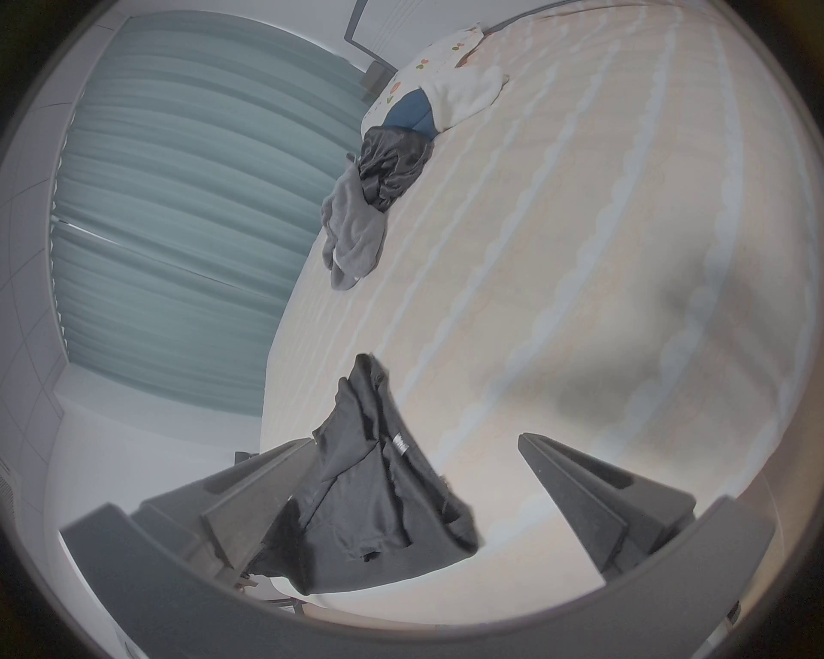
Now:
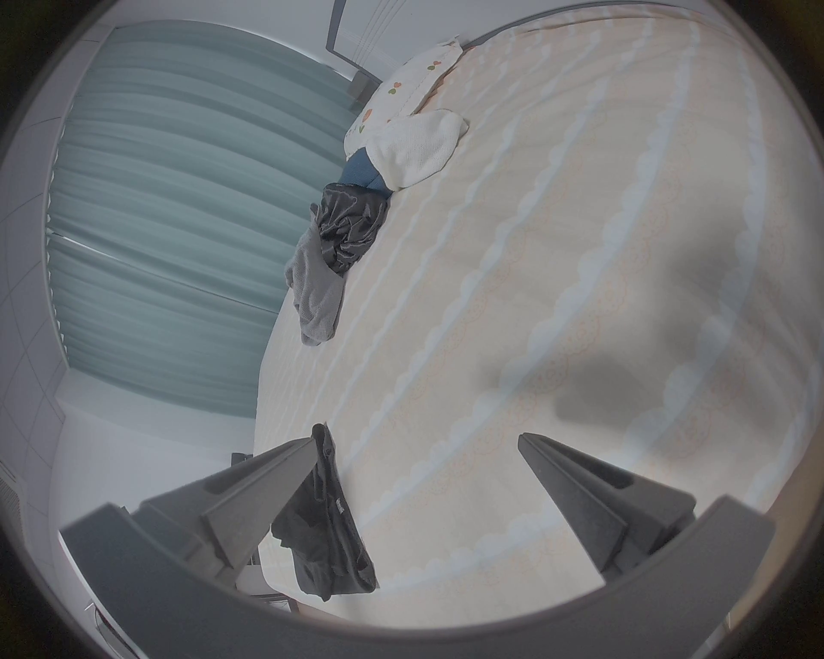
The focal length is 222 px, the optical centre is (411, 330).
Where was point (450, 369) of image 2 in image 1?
[557, 210]
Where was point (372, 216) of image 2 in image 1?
[417, 153]
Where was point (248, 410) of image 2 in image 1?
[251, 407]
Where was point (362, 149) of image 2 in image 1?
[413, 90]
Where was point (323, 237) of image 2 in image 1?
[365, 176]
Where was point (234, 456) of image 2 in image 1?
[237, 455]
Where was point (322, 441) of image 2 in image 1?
[368, 371]
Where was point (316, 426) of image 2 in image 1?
[360, 357]
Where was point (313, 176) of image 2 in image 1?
[326, 163]
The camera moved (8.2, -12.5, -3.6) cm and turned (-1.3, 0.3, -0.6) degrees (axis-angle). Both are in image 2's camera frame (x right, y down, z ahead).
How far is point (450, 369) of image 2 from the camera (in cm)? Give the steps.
Same point in image 1: (557, 210)
Lens distortion: too large to triangulate
Depth ≈ 17.4 cm
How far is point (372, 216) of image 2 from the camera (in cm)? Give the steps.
Same point in image 1: (417, 153)
Lens distortion: too large to triangulate
Depth ≈ 35.5 cm
